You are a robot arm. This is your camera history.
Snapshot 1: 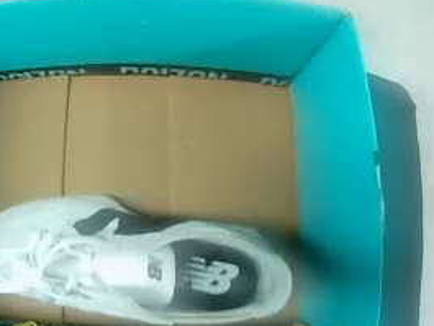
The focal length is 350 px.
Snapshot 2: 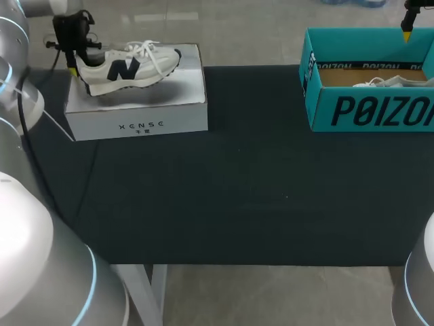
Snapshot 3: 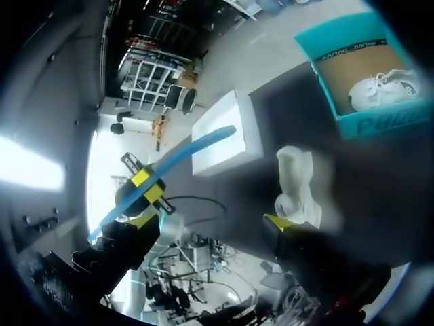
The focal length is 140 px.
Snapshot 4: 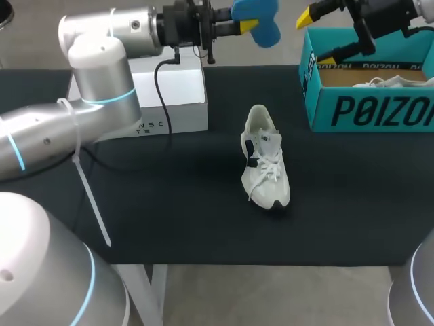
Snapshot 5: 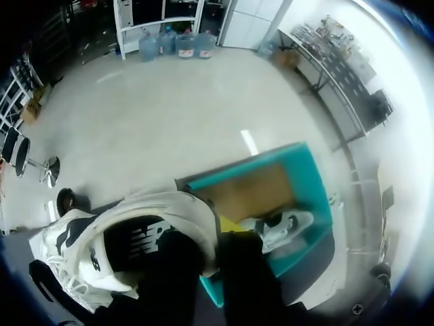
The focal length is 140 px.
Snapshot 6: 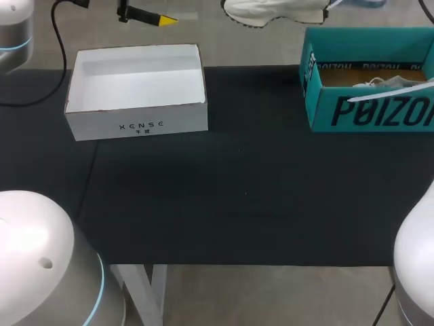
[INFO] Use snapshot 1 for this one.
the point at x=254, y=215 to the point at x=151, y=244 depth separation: 4 in
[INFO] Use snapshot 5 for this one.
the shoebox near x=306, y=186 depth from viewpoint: 15 in
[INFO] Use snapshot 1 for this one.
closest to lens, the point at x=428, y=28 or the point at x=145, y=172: the point at x=145, y=172
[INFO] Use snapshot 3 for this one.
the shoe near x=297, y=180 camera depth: 13 in
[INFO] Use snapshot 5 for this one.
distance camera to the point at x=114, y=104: 49 in
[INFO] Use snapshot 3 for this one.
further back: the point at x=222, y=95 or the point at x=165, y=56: the point at x=165, y=56
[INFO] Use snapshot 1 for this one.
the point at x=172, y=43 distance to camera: 12 in
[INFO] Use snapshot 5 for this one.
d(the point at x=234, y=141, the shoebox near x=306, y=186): 41 in
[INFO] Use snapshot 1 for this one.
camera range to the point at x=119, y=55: 13 in
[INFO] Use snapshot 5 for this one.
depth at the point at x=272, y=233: 13 in
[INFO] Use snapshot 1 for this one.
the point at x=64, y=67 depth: 13 in
